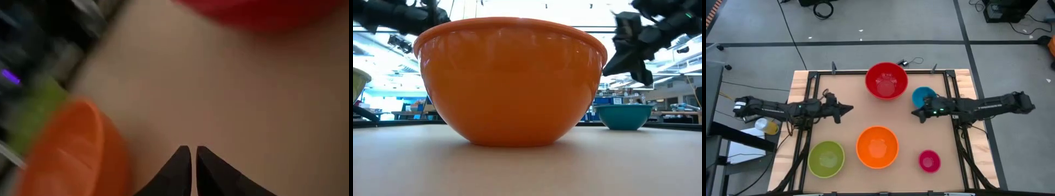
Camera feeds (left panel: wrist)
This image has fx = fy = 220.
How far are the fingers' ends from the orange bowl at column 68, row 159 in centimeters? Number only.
37.2
